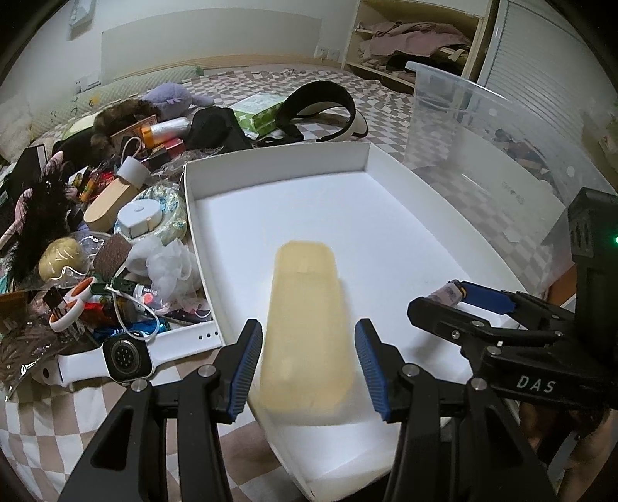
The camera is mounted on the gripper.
How far off is the point at 489,138 from whoever took this picture?
19.7 cm

how far away is the point at 425,325 from the camera in this shot
12.5 cm

Between the point at 209,259 and the point at 489,138, how far is it?
35.1 cm

depth from camera for the point at 241,128
36.0 cm

Give me the direct distance from the point at 136,299 to the point at 199,418.
15.7 cm

Give me the range from the camera to the point at 209,259.
20.3 cm

How far into the scene is the point at 259,258, counting from the camera?
21.4 cm

Give me the depth of the point at 199,418.
5.2 cm

